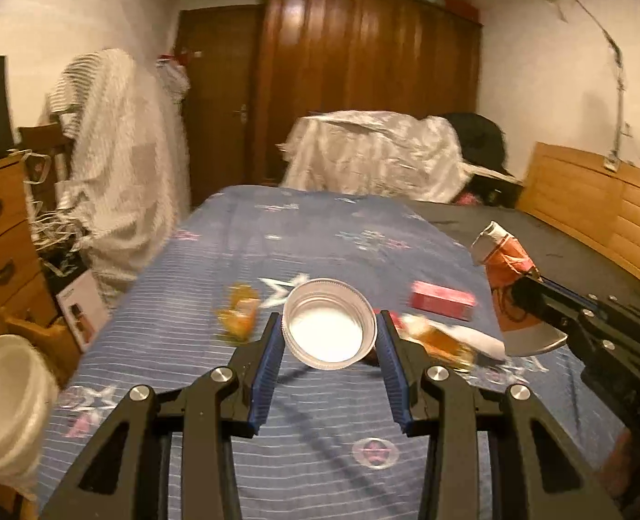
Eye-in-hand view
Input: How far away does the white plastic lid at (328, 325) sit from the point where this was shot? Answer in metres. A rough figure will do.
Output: 0.12 metres
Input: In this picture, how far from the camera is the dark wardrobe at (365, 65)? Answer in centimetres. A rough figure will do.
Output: 174 centimetres
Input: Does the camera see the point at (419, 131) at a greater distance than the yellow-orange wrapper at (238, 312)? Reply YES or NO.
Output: YES
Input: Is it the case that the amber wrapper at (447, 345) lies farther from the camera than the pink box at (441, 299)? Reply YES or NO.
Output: NO
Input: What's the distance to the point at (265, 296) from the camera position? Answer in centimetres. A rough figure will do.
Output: 49 centimetres
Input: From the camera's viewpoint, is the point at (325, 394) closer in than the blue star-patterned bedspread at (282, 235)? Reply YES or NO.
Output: YES
